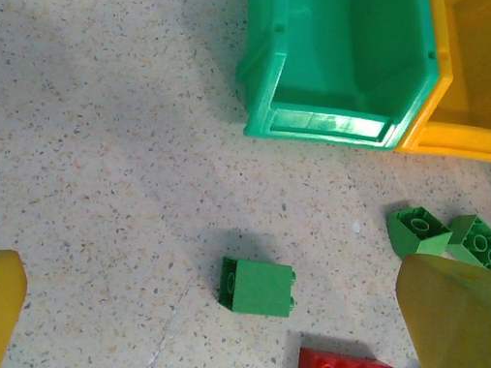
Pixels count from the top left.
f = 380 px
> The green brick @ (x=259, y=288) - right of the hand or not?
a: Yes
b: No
a: Yes
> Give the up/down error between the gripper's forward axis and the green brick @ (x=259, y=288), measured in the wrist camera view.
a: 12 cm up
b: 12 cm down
b: 12 cm down
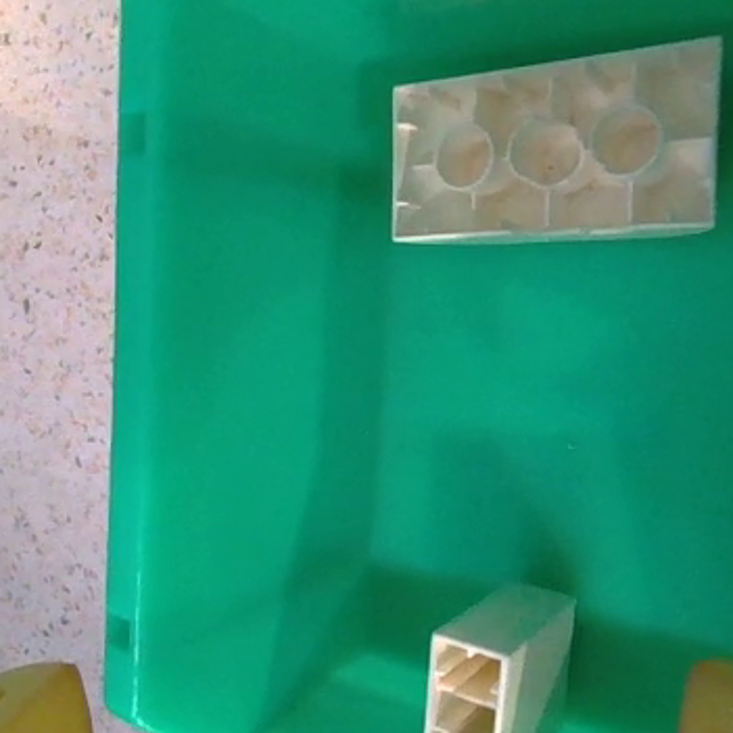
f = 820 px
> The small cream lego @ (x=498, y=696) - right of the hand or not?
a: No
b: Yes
b: Yes
